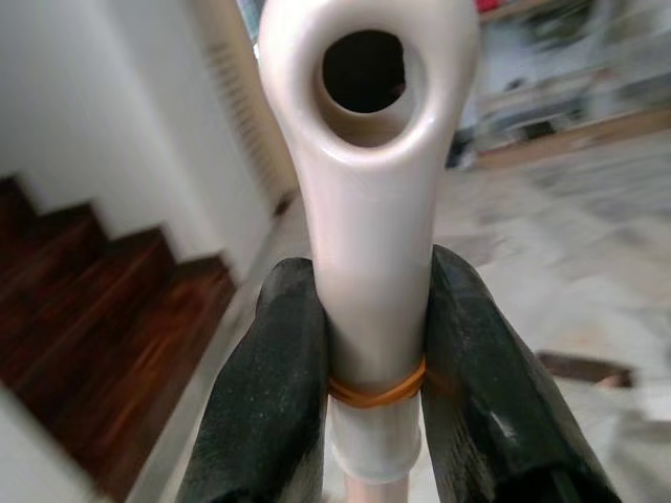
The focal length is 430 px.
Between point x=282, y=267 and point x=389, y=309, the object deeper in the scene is point x=282, y=267.
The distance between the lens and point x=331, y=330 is 0.078 meters.
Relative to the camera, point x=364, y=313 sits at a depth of 0.073 meters.
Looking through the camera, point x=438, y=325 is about 0.071 meters away.
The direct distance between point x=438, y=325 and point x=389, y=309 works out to 0.009 meters.
